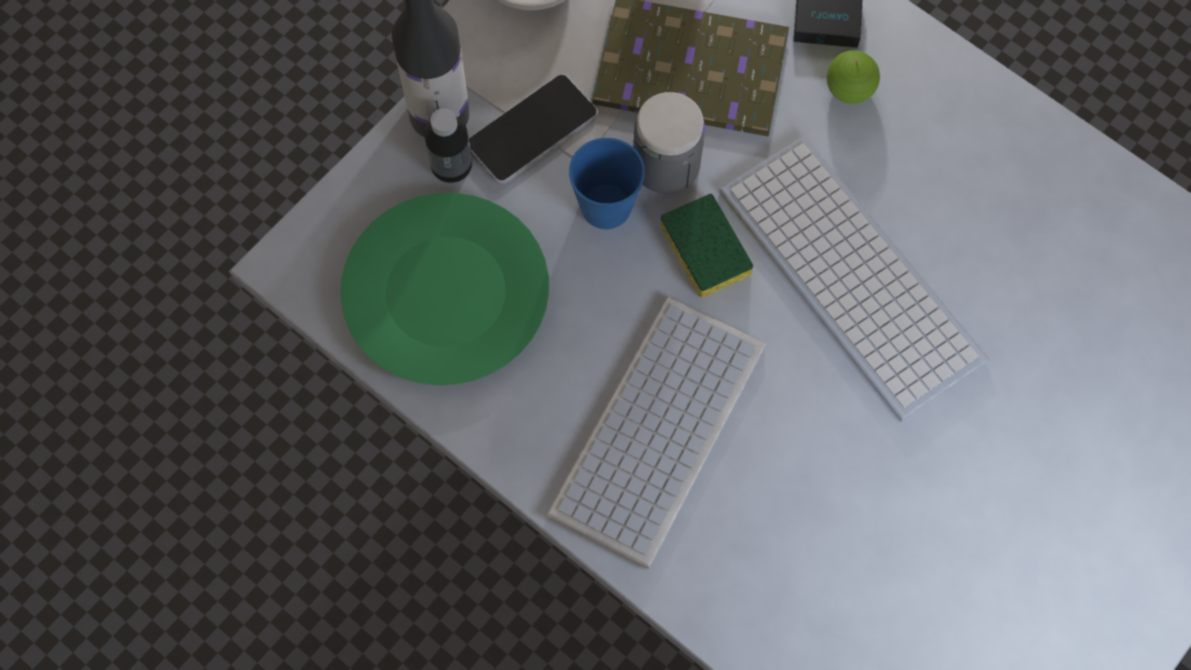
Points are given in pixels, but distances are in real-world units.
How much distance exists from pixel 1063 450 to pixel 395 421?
1121 millimetres

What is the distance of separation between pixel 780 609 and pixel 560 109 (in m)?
0.671

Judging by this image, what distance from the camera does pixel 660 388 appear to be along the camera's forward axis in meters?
1.866

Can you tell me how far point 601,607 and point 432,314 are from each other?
741 millimetres

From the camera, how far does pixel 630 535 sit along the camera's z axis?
180.0 centimetres

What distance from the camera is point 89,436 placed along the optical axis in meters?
2.564

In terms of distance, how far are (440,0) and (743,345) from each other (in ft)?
4.041

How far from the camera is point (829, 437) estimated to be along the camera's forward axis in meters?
1.860

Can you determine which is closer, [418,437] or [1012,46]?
[418,437]

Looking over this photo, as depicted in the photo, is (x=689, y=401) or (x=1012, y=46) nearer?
(x=689, y=401)

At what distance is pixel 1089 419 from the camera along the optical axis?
1.869m

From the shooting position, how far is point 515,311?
190.5cm

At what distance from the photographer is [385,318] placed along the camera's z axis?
1.904 meters

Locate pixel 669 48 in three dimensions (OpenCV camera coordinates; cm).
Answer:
(9.3, -36.1, 202.9)

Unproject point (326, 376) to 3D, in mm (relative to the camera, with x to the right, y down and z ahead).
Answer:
(-436, 67, 2602)

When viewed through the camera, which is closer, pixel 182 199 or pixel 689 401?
pixel 689 401

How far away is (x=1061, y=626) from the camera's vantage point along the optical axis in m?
1.782

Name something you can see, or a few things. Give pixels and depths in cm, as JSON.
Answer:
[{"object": "book", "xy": [692, 63], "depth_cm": 202.1}, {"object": "sponge", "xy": [706, 245], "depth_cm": 191.7}]
